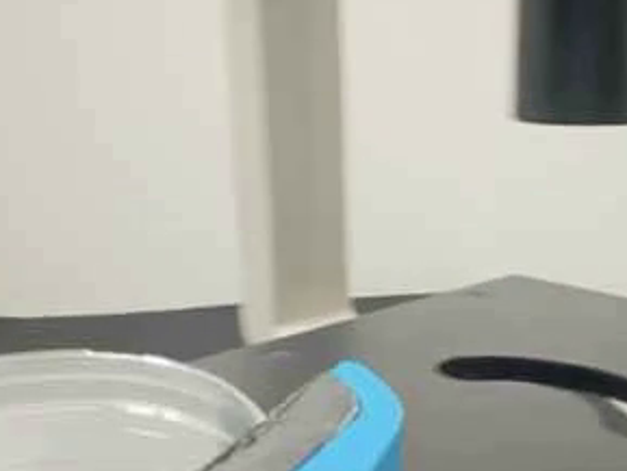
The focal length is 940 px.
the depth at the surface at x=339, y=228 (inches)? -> 15
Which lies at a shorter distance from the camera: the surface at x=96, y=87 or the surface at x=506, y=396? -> surface at x=506, y=396
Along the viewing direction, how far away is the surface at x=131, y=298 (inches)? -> 46
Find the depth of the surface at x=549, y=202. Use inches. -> 45
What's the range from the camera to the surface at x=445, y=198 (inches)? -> 45
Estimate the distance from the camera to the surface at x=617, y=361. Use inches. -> 12
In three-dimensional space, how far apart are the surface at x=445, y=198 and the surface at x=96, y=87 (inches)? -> 17
